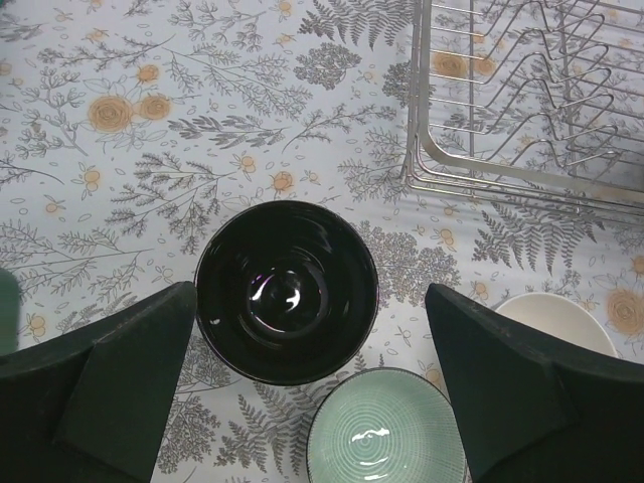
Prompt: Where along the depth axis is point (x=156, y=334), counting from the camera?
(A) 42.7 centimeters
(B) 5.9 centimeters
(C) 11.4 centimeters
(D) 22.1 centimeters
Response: (C)

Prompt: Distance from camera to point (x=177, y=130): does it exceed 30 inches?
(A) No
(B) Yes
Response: (A)

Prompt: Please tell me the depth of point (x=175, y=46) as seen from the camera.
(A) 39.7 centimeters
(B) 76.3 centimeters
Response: (A)

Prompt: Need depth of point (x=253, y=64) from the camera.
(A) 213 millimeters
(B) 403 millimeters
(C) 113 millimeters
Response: (B)

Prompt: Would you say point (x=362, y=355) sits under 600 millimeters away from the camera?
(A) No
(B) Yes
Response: (B)

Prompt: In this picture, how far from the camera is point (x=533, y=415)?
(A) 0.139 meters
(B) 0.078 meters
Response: (B)

